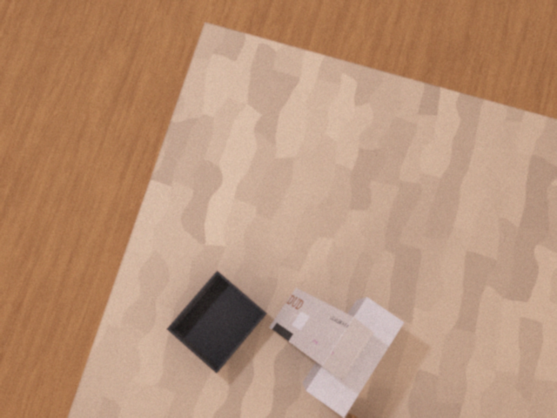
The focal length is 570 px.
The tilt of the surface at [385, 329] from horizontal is 0 deg.
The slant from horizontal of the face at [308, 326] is 61 deg.
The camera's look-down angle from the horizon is 79 deg.
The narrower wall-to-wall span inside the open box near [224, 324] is 5.9 centimetres.
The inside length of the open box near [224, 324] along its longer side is 6.8 centimetres.
